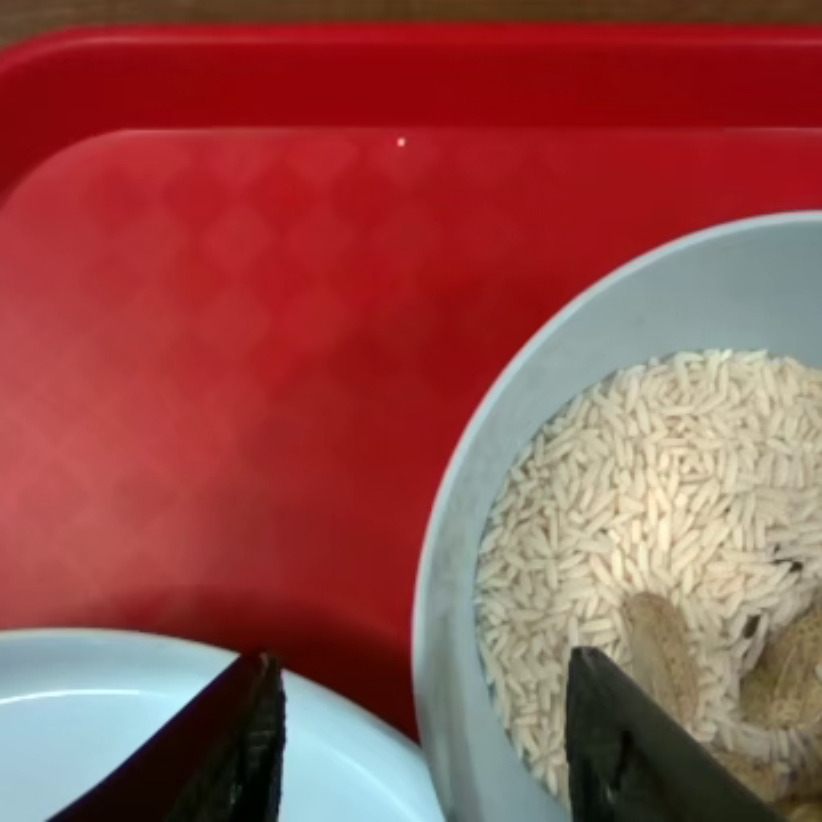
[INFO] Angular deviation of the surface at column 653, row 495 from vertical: 84°
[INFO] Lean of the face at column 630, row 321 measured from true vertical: 25°
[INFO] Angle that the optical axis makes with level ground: 82°
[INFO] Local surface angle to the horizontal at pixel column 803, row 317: 63°
